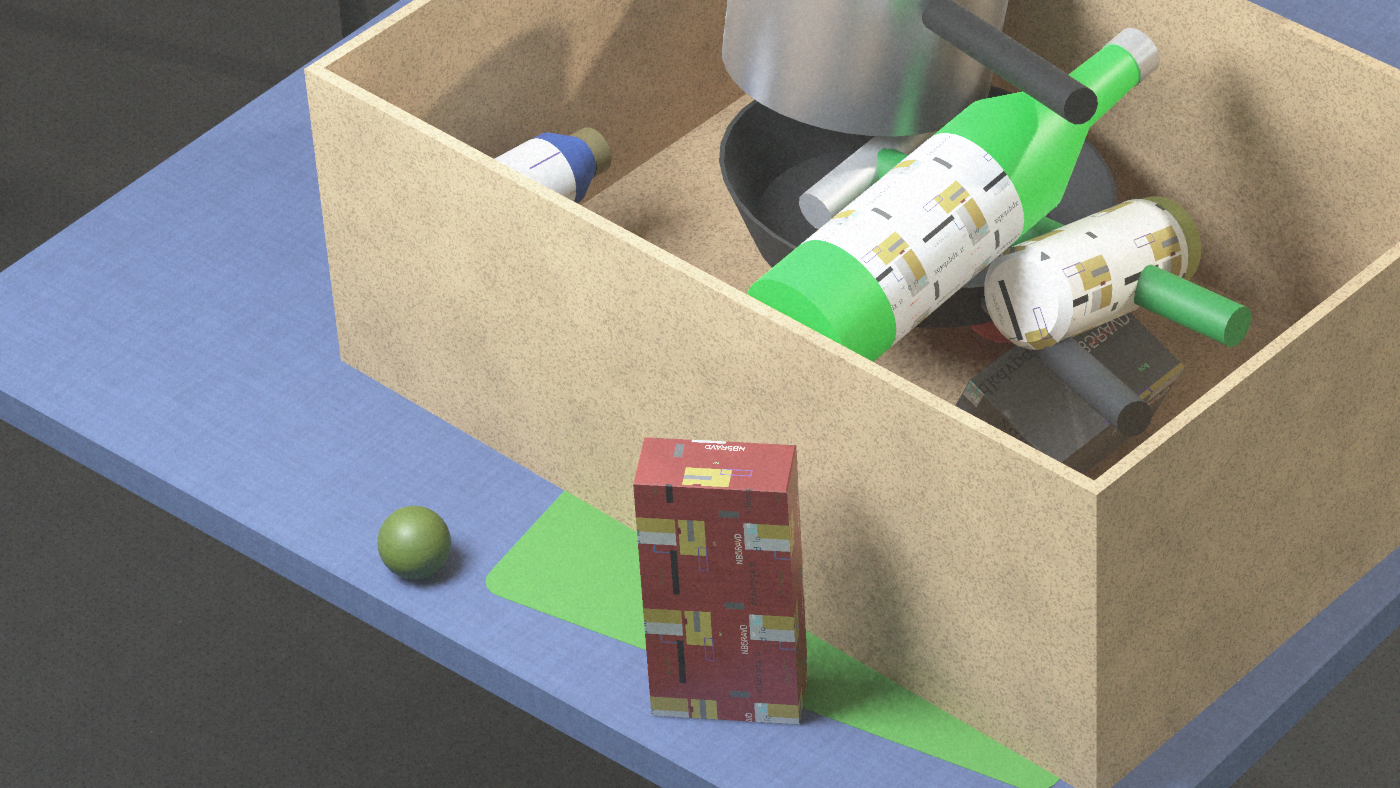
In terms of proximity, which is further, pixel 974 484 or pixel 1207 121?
pixel 1207 121

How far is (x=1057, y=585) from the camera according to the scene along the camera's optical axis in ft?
8.502

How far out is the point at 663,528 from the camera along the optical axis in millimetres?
2644

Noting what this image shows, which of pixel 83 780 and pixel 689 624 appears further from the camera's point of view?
pixel 83 780

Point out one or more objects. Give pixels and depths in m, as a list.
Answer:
- box (722, 579): 2.662 m
- bottle (944, 211): 2.710 m

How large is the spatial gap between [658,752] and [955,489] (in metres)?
0.241

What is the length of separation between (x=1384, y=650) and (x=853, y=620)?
134.8 cm

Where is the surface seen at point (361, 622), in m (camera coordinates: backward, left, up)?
(-4.095, 0.284, -0.192)

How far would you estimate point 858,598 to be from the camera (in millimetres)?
2730

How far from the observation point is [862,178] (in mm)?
2907

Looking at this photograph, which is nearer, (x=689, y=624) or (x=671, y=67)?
(x=689, y=624)

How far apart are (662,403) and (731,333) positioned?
10.0cm

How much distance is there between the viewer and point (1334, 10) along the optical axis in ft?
10.596

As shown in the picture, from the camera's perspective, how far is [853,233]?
106.05 inches

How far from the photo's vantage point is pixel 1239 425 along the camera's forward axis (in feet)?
8.568

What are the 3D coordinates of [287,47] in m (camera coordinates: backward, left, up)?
(-4.749, 0.402, 0.337)

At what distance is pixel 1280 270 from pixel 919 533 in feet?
1.326

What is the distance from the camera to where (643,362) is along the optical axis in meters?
2.763
